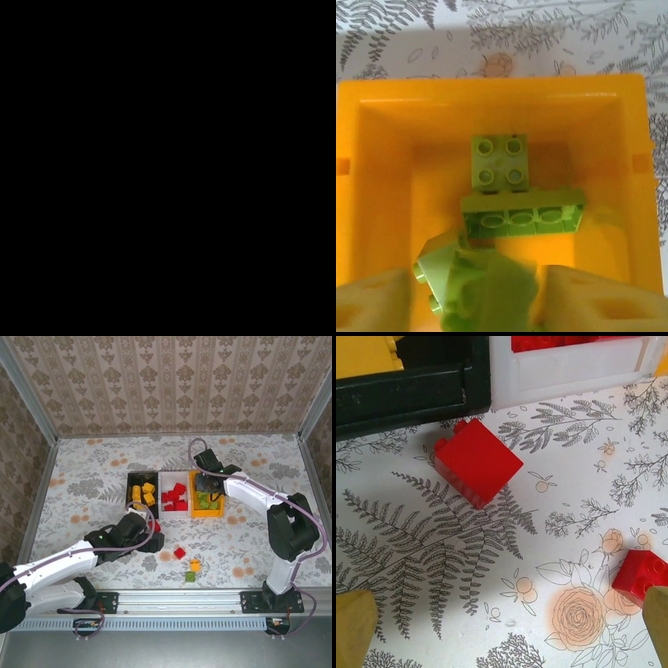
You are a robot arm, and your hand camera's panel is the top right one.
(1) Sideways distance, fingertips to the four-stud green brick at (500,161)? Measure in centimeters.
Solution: 1.4 centimetres to the right
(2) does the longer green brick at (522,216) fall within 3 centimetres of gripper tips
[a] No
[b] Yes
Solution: [a]
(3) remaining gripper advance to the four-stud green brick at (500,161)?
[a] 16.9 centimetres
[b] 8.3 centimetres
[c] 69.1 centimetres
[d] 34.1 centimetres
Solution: [b]
